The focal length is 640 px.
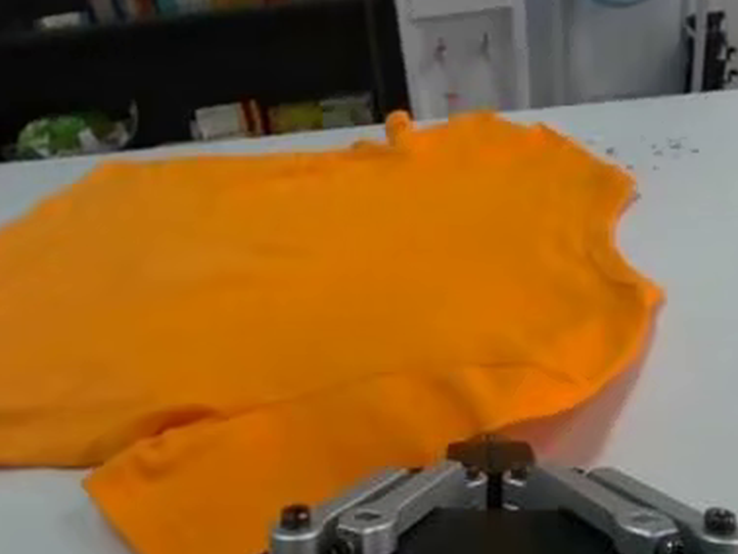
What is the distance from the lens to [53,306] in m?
0.47

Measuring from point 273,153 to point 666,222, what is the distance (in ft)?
1.30

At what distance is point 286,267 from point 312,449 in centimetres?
19.8

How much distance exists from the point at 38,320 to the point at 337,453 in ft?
0.91

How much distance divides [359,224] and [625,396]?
0.27 m

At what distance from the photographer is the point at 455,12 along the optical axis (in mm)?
1474

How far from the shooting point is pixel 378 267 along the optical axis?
428 millimetres

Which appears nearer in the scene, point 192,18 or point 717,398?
point 717,398

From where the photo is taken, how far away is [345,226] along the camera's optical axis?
0.49 metres

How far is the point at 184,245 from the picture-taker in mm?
517

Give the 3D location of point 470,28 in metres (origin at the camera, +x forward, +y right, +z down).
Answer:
(1.499, 0.241, -0.582)

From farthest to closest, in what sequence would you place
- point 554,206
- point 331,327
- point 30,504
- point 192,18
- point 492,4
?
point 192,18 → point 492,4 → point 554,206 → point 331,327 → point 30,504

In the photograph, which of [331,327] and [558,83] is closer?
[331,327]

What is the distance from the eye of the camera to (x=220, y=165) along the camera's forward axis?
660mm

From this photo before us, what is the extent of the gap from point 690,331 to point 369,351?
0.17 m

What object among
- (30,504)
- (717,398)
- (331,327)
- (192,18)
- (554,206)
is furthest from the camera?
(192,18)

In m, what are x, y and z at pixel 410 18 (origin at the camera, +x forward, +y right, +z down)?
(1.496, 0.099, -0.596)

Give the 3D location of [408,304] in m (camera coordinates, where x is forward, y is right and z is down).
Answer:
(0.380, 0.024, 0.016)

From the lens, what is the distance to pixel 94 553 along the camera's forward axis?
0.873 ft

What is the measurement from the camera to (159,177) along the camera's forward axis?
66.3cm

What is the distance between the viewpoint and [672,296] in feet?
1.10

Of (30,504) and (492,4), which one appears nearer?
(30,504)

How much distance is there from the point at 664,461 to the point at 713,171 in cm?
31.1
